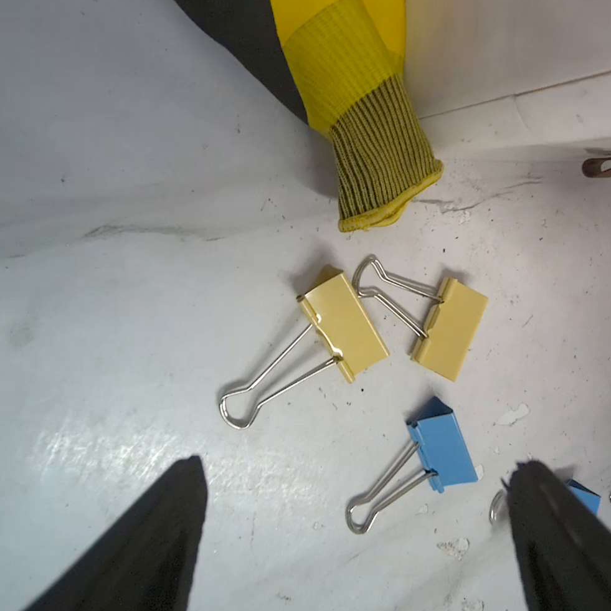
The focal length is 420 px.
teleop check: sideways distance from claw to the blue clip at column 438, row 442? Reply in plain English.
About 4.4cm right.
teleop check: sideways distance from claw to the pale yellow binder clip at column 338, row 317? Reply in plain English.
About 1.3cm left.
How far ahead of the fingertips is the blue clip at column 438, row 442, measured along the gripper's pointing direction? Reply in plain English.
Looks like 11.2cm.
